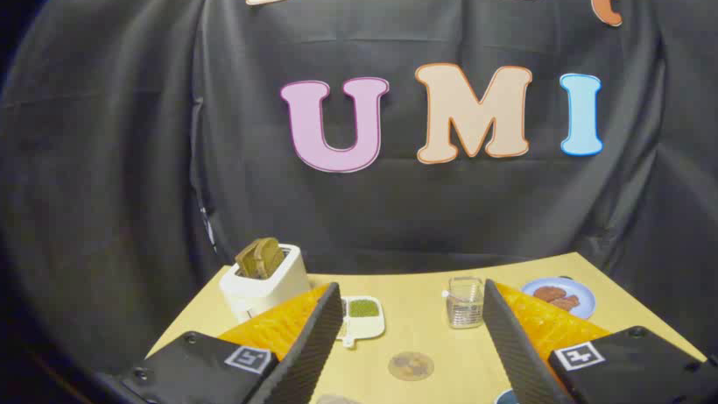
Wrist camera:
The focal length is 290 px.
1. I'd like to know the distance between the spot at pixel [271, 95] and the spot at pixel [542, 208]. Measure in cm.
Just about 90.5 cm.
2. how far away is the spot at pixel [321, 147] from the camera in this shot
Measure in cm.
About 77.9 cm.
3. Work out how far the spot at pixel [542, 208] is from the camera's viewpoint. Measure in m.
0.765 m or so.
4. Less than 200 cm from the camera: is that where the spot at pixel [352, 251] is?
Yes.
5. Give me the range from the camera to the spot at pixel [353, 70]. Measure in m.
About 0.690 m.
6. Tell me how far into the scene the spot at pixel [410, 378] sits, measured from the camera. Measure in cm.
I'd estimate 40.4 cm.
